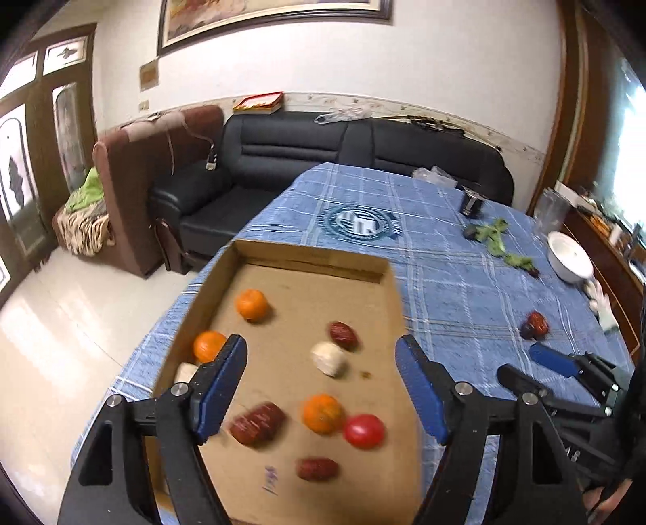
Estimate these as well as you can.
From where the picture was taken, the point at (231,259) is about 0.295 metres away.
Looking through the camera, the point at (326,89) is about 1.261 metres away.
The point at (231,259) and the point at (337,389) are 0.196 metres apart.
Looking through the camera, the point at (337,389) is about 0.206 metres away.
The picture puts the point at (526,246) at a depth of 0.443 metres.
